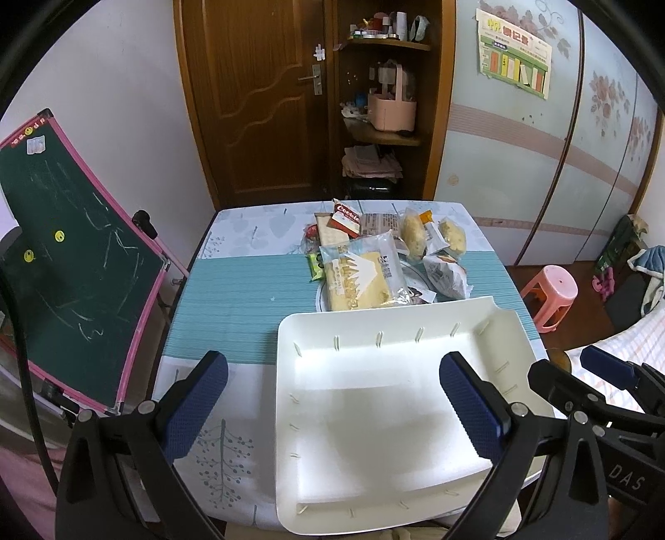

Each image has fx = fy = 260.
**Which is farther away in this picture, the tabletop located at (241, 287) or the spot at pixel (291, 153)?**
Checking the tabletop located at (241, 287) against the spot at pixel (291, 153), the farther from the camera turns out to be the spot at pixel (291, 153).

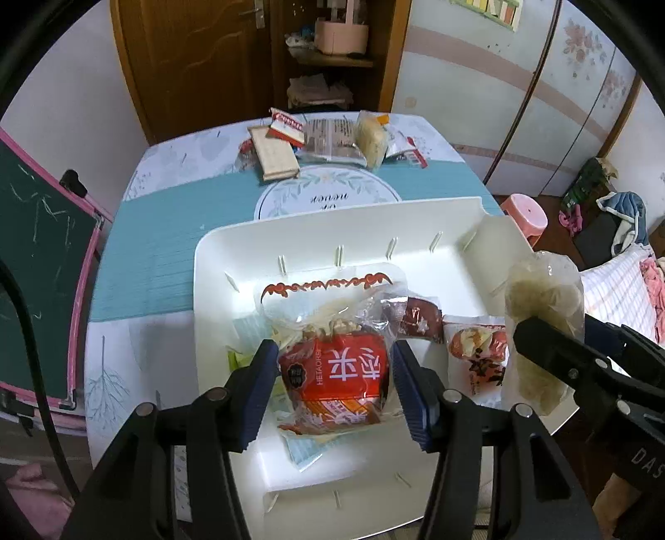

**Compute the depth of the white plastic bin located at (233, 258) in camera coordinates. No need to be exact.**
Judging by eye, the white plastic bin located at (233, 258) is 223 millimeters from the camera.

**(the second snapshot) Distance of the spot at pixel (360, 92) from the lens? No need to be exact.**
Judging by eye, the spot at pixel (360, 92) is 874 millimeters from the camera.

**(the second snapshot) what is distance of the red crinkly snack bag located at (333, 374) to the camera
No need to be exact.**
From the lens, the red crinkly snack bag located at (333, 374) is about 91 millimeters away.

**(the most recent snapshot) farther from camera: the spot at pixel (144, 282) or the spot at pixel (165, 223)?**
In terms of distance to the camera, between the spot at pixel (144, 282) and the spot at pixel (165, 223) the larger belongs to the spot at pixel (165, 223).

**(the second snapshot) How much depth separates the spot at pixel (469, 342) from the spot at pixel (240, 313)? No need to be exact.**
Relative to the spot at pixel (469, 342), the spot at pixel (240, 313) is further back by 44 millimeters.

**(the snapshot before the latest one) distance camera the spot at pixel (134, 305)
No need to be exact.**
Looking through the camera, the spot at pixel (134, 305) is about 533 millimeters away.

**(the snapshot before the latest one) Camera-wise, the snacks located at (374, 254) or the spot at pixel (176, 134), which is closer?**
Comparing the snacks located at (374, 254) with the spot at pixel (176, 134), the nearer to the camera is the snacks located at (374, 254).

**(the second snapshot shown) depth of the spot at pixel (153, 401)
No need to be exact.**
The camera is separated from the spot at pixel (153, 401) by 197 millimeters.

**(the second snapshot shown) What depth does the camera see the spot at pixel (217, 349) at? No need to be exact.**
The distance between the lens and the spot at pixel (217, 349) is 178 millimeters.

